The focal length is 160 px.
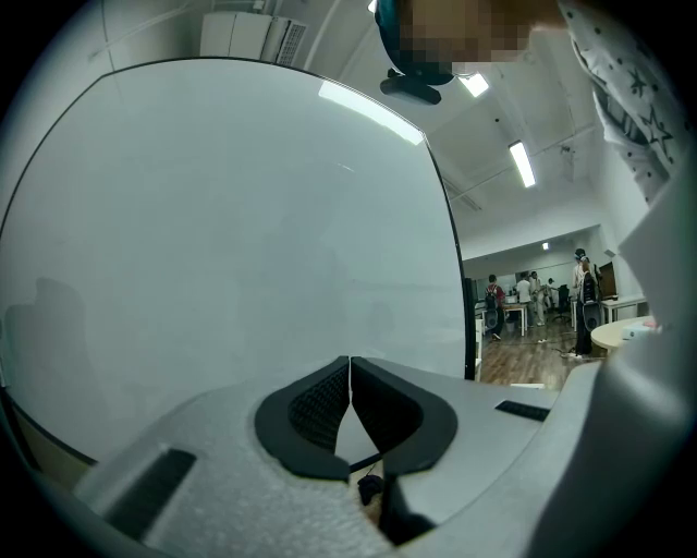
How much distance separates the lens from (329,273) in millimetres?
214

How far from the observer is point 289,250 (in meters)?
0.194

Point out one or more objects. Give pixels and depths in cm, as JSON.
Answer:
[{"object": "whiteboard", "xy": [217, 217], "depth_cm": 15.7}]

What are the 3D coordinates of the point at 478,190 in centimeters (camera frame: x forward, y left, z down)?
(293.9, -297.5, -200.2)

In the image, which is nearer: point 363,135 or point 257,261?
point 257,261

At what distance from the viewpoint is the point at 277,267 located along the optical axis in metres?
0.184

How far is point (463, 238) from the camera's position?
4.062m

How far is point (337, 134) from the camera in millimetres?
269

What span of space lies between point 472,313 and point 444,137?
3004 millimetres

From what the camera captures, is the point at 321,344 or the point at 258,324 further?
the point at 321,344

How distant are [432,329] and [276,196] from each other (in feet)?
1.159

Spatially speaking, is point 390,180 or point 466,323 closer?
point 390,180

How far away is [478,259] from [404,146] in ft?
16.532

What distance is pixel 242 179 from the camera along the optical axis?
0.577 ft

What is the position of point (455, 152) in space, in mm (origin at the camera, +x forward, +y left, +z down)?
(2132, -1840, -2164)

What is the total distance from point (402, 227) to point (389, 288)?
127 millimetres

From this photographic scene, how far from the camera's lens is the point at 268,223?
0.610 feet

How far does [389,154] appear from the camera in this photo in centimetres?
33.6
